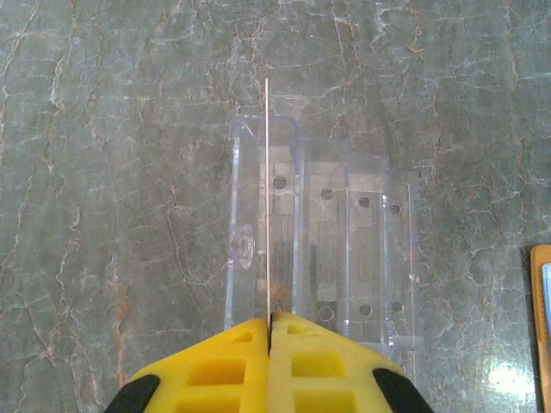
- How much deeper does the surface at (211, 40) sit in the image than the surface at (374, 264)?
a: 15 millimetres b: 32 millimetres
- b: 32 millimetres
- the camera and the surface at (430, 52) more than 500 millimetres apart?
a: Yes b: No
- b: No
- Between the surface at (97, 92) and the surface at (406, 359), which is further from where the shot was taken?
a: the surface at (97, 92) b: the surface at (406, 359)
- a: the surface at (97, 92)
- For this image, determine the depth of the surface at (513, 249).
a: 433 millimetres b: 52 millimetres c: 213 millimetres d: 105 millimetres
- c: 213 millimetres
